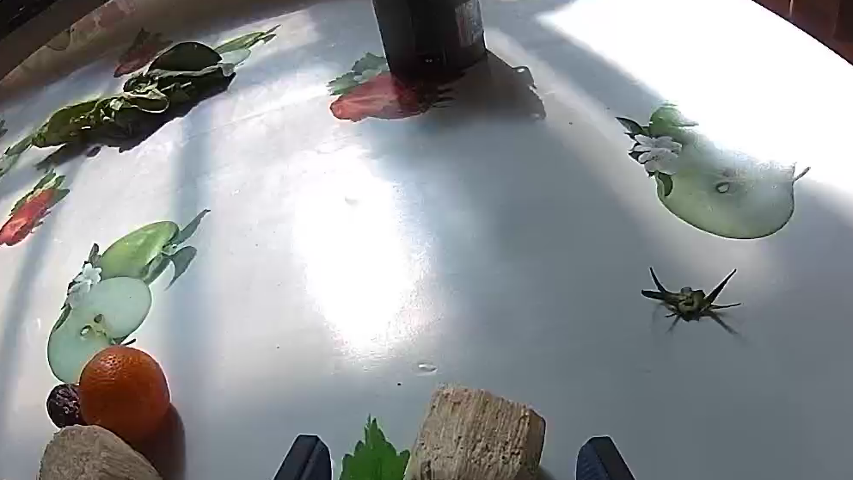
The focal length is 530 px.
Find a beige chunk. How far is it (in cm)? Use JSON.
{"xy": [475, 458], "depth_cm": 10.0}
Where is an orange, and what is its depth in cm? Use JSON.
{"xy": [121, 388], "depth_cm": 13.4}
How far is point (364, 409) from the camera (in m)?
0.146
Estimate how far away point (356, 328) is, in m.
0.165
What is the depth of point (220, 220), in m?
0.217
